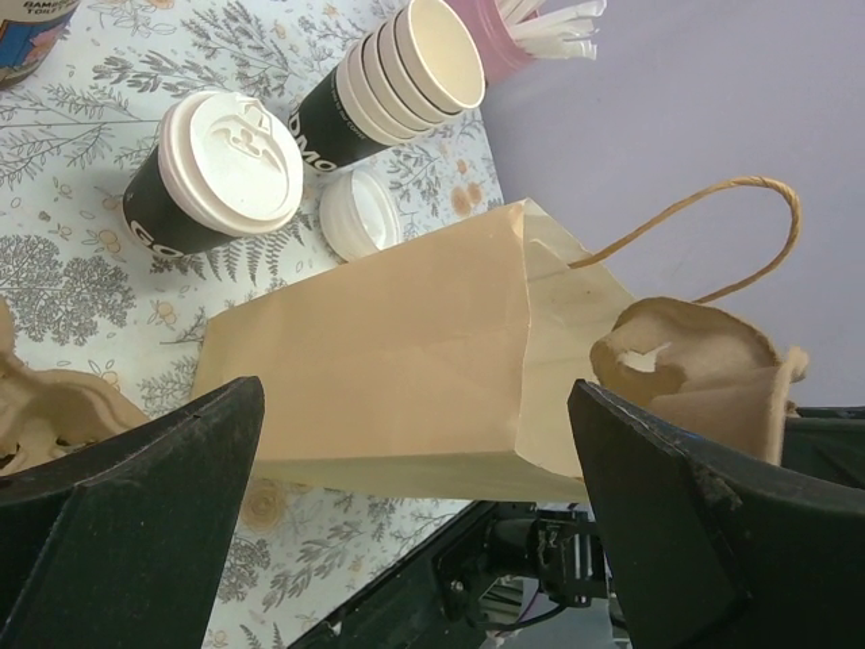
If a sideways scanning beam hits the white lid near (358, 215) after the takeout coffee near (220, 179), is it travelling toward the right or left?
A. right
B. left
Answer: A.
To move the white lid onto the spot of the takeout coffee by the shortest path, which way does it go in the image, right or left?
A. left
B. right
Answer: A.
Suppose you list the objects from nearest to farthest relative to the camera. Is the takeout coffee listed earlier than the white lid?
A. yes
B. no
Answer: A.
If the takeout coffee is ranked as more distant from the camera than the white lid, is that ranking correct or wrong?
A. correct
B. wrong
Answer: B.
